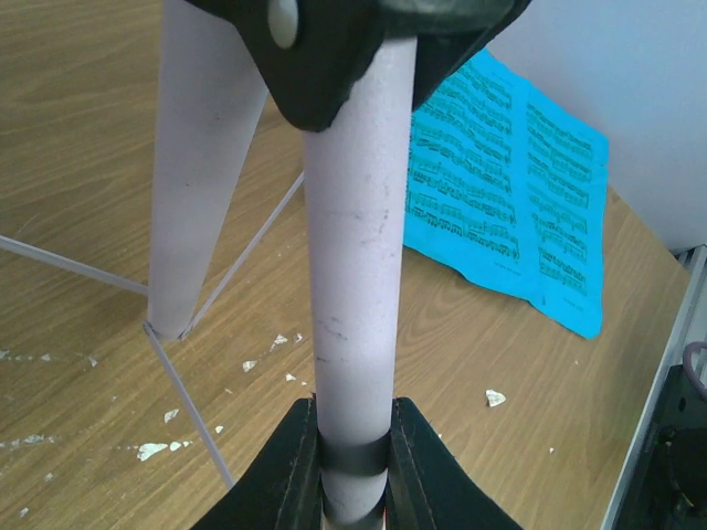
The spot at pixel (118, 484) — depth?
[a] 123.8 cm [b] 20.9 cm [c] 68.5 cm [d] 37.9 cm
[b] 20.9 cm
what's the real distance the spot at pixel (140, 142) to the spot at pixel (303, 392)
[a] 68.0 cm [b] 44.7 cm [c] 19.3 cm [d] 29.4 cm
[c] 19.3 cm
What's the distance to the spot at pixel (401, 479) from the camera position?
[a] 3.5 cm [b] 6.1 cm
[b] 6.1 cm
is the spot at pixel (140, 142) further away than 10 cm from cam
[a] No [b] Yes
[b] Yes
Where along the depth axis is the spot at pixel (17, 155), counting from the camera?
[a] 83.1 cm [b] 13.6 cm [c] 24.8 cm [d] 45.4 cm
[c] 24.8 cm
